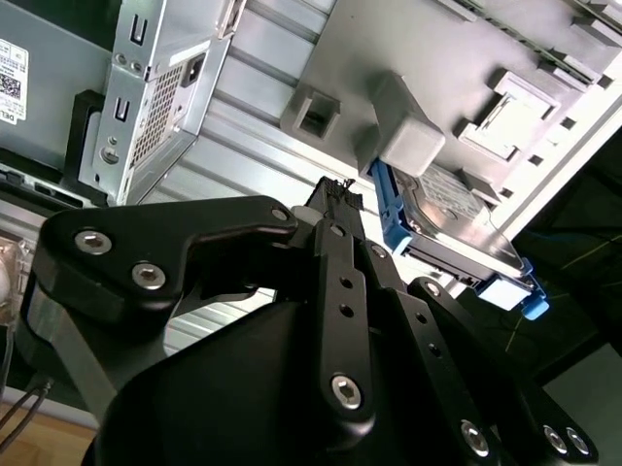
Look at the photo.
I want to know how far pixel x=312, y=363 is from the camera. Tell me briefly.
Pixel x=312, y=363 lies at roughly 6.8 cm from the camera.
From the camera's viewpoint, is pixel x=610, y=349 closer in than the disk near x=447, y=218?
No.
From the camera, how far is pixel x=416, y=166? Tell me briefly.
From the lens, pixel x=416, y=166 is about 21.6 cm away.
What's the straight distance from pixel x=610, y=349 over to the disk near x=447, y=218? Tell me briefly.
The actual distance between pixel x=610, y=349 and the disk near x=447, y=218 is close to 169.4 cm.
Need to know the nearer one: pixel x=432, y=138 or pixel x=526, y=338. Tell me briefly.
Of pixel x=432, y=138 and pixel x=526, y=338, the one in front from the camera's view is pixel x=432, y=138.
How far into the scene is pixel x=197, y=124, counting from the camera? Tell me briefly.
Looking through the camera, pixel x=197, y=124 is about 34.9 cm away.
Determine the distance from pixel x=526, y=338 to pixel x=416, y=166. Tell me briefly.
A straight line from pixel x=526, y=338 to pixel x=416, y=166 would be 164.9 cm long.
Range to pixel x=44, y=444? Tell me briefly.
The z-distance from the camera to pixel x=44, y=444 is 91.5 cm.
